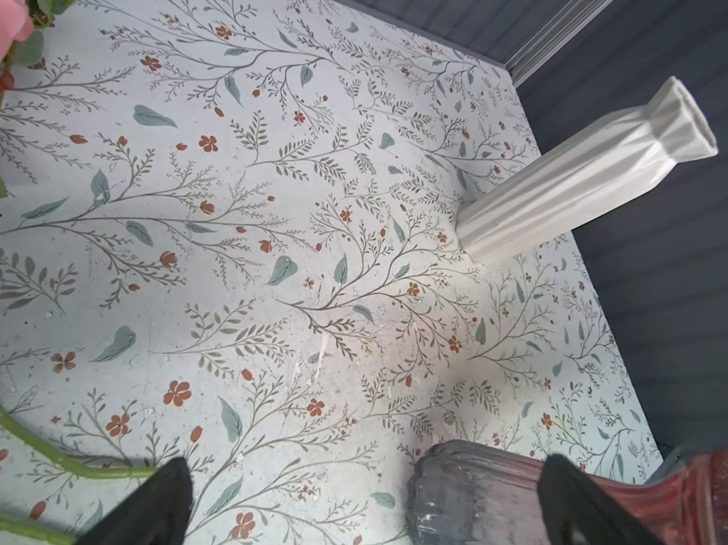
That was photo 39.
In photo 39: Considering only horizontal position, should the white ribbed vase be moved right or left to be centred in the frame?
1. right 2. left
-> 2
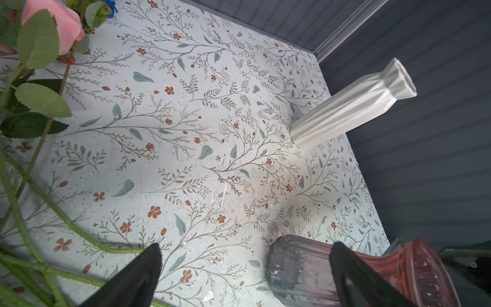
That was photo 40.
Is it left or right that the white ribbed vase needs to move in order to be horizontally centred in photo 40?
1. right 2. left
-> 2
